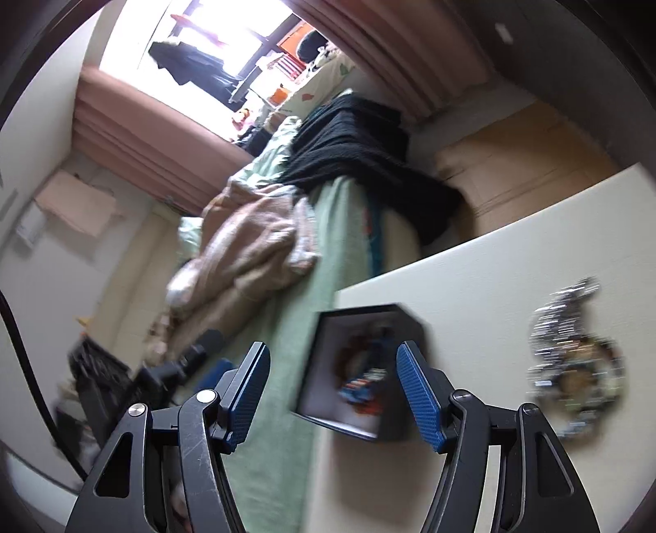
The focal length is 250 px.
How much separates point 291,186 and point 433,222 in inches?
18.37

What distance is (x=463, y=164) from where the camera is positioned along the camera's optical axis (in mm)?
868

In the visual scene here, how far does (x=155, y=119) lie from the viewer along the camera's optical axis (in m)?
1.212

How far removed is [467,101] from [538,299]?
4.773 ft

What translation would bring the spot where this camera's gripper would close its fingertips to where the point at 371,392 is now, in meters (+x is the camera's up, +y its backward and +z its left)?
(-0.061, -0.078, -0.034)

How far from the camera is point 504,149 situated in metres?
0.724

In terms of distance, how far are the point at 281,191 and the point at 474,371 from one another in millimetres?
547

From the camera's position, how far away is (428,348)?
0.726 feet

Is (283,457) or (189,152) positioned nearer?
(283,457)

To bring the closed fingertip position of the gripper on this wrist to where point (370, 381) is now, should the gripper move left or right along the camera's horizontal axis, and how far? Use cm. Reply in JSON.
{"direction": "right", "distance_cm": 3.3}

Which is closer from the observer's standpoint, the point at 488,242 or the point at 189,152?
the point at 488,242

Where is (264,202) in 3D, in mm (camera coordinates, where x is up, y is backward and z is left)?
(184, -550, 154)

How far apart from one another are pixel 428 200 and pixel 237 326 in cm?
64.2

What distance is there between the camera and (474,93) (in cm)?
96.5

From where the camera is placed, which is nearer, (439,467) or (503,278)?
(439,467)

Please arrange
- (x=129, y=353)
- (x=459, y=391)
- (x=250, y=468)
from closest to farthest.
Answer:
(x=459, y=391) → (x=250, y=468) → (x=129, y=353)

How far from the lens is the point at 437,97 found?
1.033m

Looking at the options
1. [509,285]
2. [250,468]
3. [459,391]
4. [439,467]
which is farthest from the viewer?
[250,468]

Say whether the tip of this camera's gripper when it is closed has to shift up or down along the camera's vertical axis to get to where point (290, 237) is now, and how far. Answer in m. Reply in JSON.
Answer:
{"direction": "up", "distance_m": 0.125}

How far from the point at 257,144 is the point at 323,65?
73.3cm

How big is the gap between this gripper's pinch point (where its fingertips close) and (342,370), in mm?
146

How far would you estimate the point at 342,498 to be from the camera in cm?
19.0

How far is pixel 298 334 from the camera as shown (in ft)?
1.263

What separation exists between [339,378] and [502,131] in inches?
45.55

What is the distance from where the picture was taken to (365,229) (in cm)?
53.5

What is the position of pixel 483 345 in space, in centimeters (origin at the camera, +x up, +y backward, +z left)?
(-5.3, -18.1, -12.8)

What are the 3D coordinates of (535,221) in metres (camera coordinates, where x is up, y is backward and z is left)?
(0.059, -0.180, -0.196)
